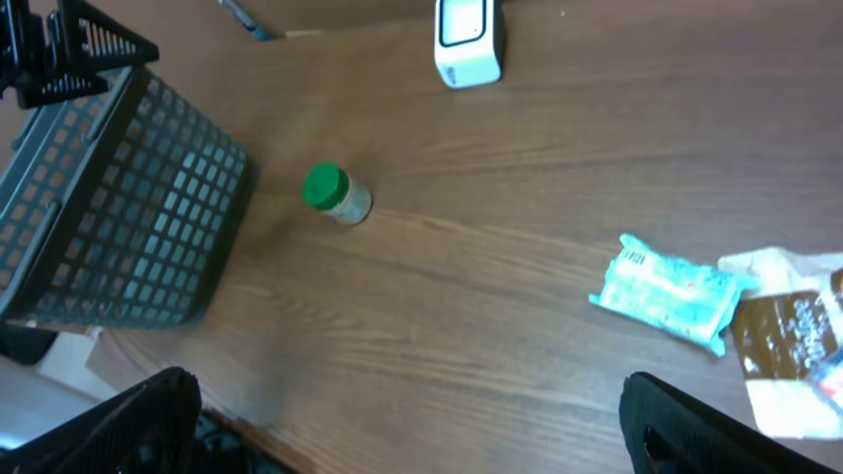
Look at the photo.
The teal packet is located 15.0 inches from the end effector's fingertips.
